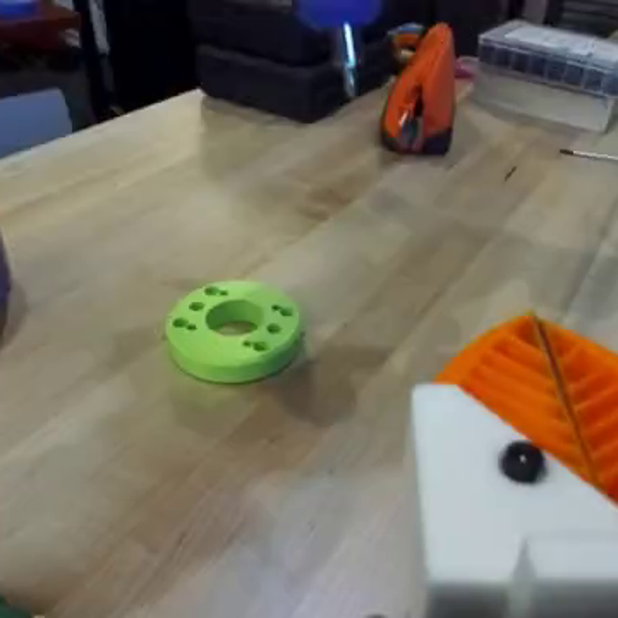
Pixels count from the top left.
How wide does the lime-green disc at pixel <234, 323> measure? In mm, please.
I'd estimate 86 mm.
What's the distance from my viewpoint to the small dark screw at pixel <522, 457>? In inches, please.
4.3 in from the camera.
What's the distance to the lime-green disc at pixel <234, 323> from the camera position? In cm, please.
About 43.6 cm from the camera.
